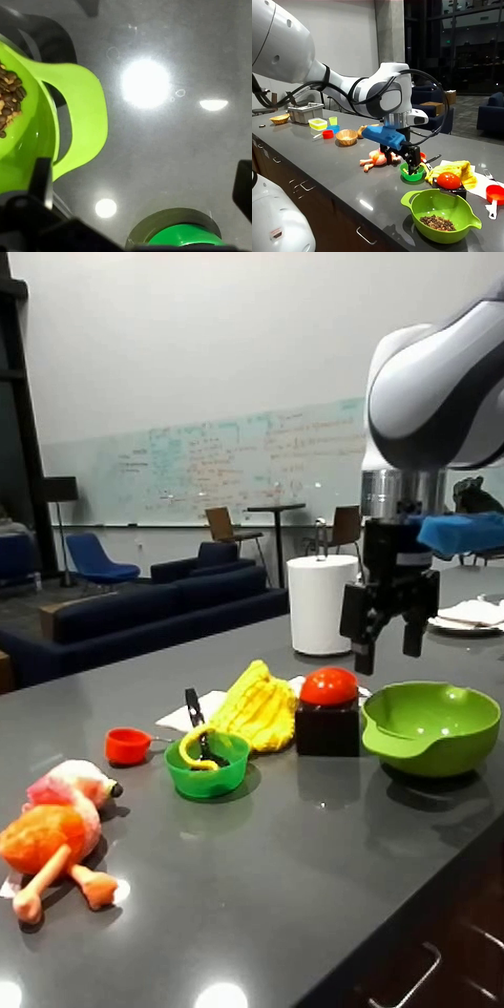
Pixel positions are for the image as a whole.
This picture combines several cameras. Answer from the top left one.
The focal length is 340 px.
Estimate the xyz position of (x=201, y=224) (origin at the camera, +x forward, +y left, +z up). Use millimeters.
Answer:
(426, -90, -121)

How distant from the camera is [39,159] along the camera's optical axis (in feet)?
0.469

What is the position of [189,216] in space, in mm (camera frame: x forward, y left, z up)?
(420, -76, -110)

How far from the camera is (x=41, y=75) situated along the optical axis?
0.772 feet

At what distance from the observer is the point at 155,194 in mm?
400

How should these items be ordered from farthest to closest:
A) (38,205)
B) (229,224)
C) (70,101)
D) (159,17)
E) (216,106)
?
(229,224), (216,106), (159,17), (70,101), (38,205)

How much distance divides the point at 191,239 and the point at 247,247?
0.369 ft

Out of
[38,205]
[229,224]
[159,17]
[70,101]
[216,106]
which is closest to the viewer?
[38,205]

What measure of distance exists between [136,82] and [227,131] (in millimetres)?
116

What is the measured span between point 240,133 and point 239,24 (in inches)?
4.51

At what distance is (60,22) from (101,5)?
40mm

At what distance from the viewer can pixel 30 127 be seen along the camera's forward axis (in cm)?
32.7

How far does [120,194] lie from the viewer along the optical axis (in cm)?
39.3

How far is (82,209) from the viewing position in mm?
394

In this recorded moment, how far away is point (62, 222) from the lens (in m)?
0.095

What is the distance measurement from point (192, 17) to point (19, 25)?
0.524 ft

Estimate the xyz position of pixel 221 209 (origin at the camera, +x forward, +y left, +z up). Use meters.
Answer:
(0.423, -0.112, -0.100)

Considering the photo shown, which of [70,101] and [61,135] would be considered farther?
[61,135]

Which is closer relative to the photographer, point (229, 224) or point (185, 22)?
point (185, 22)

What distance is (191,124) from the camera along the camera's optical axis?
0.372 metres

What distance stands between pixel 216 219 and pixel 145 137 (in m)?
0.148

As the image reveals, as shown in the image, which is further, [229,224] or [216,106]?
[229,224]

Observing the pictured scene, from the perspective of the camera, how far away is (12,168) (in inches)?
13.28
